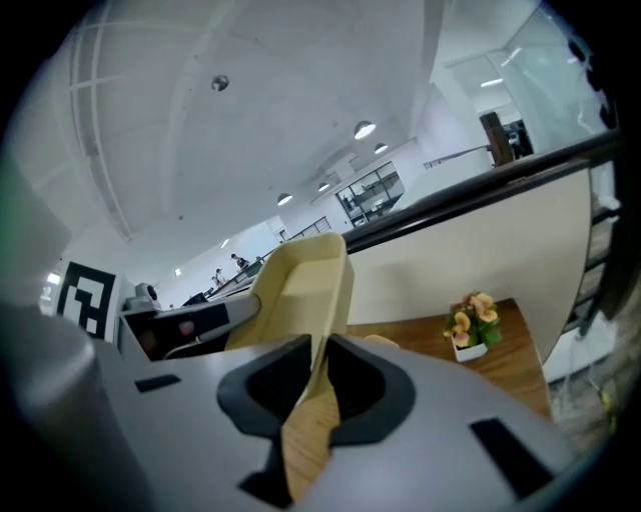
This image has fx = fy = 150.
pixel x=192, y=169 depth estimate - 225.6 cm
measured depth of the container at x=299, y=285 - 17.7 cm
